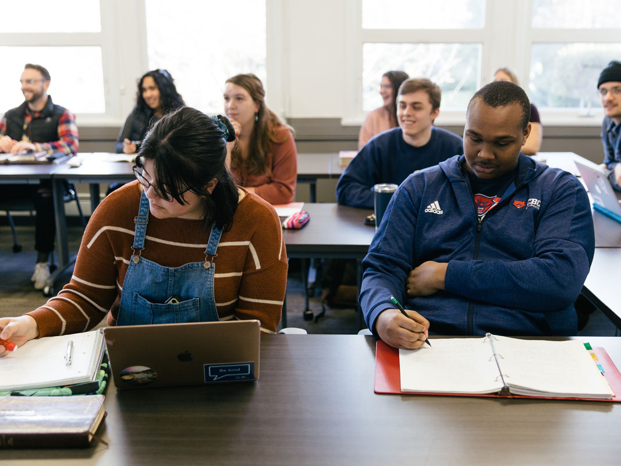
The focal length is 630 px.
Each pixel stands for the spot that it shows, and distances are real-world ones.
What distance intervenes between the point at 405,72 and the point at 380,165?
1808 mm

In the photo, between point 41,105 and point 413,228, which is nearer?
point 413,228

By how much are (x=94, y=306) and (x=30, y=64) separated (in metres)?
3.19

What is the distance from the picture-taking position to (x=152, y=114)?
426 centimetres

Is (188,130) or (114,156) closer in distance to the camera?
(188,130)

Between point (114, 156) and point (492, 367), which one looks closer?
point (492, 367)

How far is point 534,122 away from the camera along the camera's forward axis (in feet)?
13.6

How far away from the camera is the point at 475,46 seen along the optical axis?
4923 millimetres

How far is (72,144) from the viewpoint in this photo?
13.9 feet

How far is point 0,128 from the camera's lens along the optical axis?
431 cm

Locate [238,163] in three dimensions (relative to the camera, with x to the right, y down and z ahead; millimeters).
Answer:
(-356, -343, 3104)

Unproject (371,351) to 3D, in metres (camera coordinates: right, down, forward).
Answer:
(0.13, 0.26, 1.38)

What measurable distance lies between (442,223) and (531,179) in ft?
0.86

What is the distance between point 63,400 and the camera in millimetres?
1132

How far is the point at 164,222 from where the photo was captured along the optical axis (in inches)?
59.1

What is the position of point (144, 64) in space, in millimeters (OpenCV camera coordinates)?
(-1316, -1328, 4976)

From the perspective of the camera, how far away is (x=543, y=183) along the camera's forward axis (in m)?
1.66

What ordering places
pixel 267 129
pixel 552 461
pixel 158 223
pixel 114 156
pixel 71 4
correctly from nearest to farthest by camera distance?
pixel 552 461
pixel 158 223
pixel 267 129
pixel 114 156
pixel 71 4

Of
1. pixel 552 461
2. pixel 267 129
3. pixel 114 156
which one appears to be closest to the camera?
pixel 552 461

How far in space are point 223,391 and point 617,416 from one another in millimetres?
724

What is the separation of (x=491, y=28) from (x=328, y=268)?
255cm

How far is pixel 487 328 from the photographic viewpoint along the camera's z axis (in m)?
1.53

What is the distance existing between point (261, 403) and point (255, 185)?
200cm
